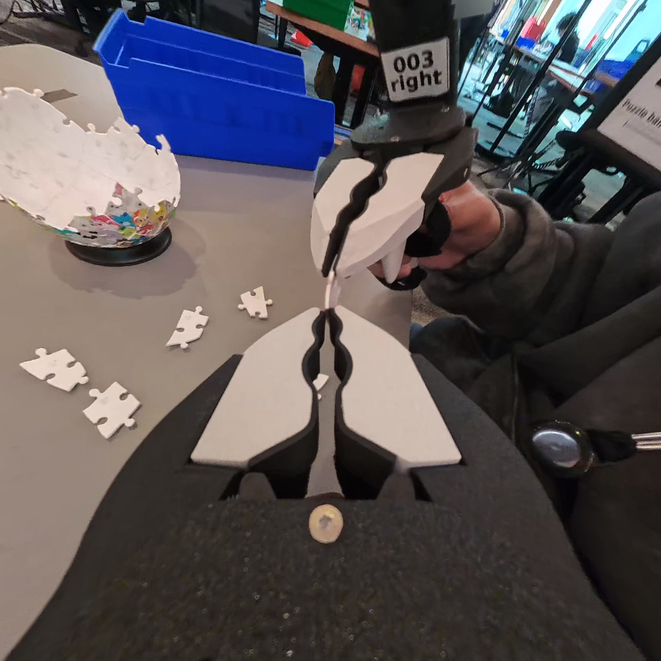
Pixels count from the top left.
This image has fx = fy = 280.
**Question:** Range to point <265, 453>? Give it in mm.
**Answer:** It's roughly 64 millimeters from the lens.

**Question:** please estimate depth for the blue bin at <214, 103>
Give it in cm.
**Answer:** About 36.3 centimeters from the camera.

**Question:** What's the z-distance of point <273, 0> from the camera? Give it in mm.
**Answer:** That's 1155 millimeters.

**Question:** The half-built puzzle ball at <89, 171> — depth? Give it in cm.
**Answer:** Around 28.0 centimeters.

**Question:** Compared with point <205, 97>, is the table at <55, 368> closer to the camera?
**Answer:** Yep

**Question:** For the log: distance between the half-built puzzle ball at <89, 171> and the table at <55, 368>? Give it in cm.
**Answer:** Just about 20.8 centimeters.

